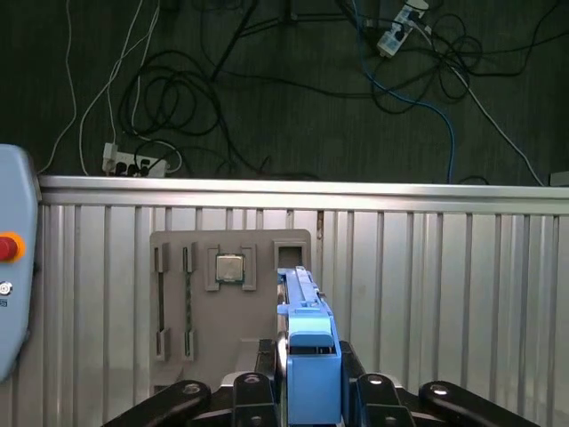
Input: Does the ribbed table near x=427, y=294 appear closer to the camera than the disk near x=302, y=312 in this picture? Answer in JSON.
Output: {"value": false}
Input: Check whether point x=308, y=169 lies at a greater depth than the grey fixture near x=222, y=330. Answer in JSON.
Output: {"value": true}
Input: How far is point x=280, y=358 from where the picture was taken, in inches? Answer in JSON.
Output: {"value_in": 5.5}
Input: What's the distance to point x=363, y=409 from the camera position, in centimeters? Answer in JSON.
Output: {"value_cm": 9.7}
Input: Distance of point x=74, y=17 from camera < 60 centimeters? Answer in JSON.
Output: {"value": false}
